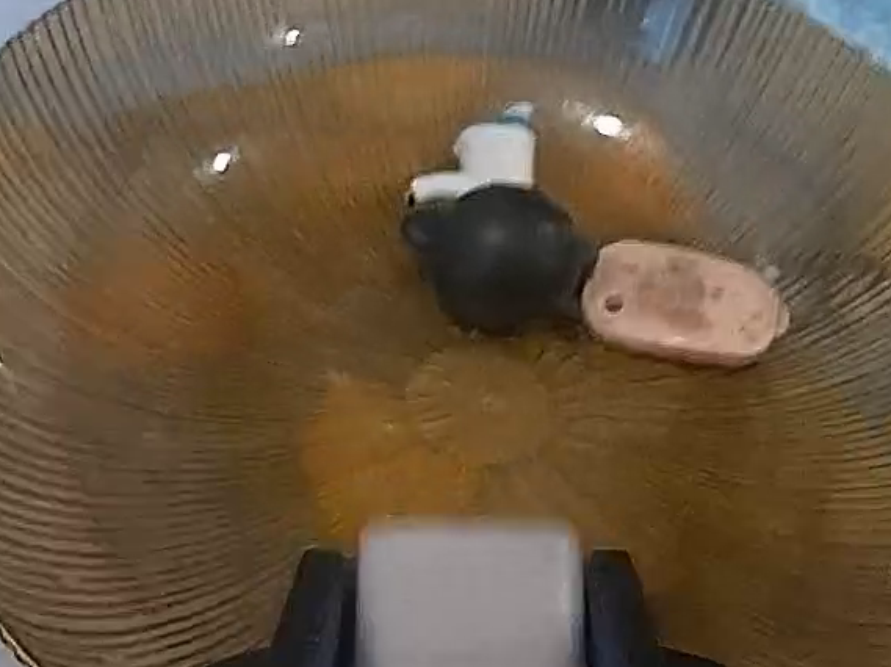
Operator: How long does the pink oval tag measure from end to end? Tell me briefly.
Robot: About 0.06 m, I think.
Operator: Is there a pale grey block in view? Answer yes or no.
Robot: Yes.
